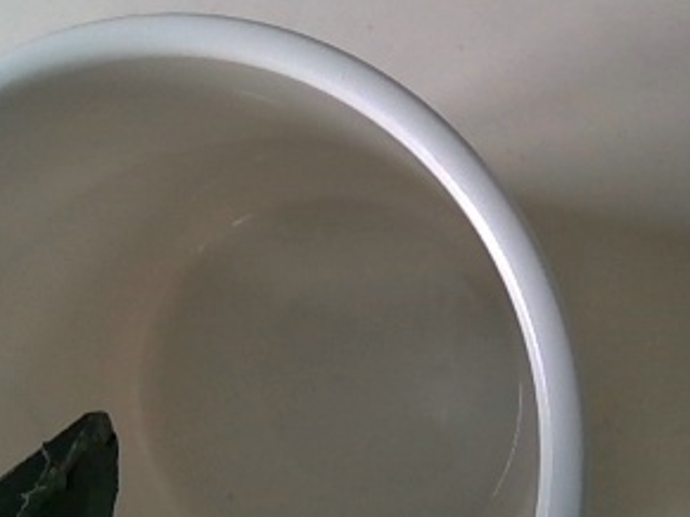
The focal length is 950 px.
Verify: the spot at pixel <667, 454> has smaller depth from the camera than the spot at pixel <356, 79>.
no
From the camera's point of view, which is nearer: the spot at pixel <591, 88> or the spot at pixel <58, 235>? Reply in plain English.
For the spot at pixel <591, 88> versus the spot at pixel <58, 235>, closer to the camera is the spot at pixel <58, 235>.
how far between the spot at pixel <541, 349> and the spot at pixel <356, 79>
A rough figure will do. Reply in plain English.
A string stretched from the spot at pixel <541, 349> to the spot at pixel <356, 79> would measure 3 centimetres.
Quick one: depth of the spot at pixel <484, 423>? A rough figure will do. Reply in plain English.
Along the camera's viewing axis, the spot at pixel <484, 423> is 18 centimetres out.
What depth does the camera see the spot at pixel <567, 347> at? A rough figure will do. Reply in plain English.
The spot at pixel <567, 347> sits 10 centimetres from the camera.
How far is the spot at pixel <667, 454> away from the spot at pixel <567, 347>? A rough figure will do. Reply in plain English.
Measured point to point, the spot at pixel <667, 454> and the spot at pixel <567, 347> are 9 centimetres apart.
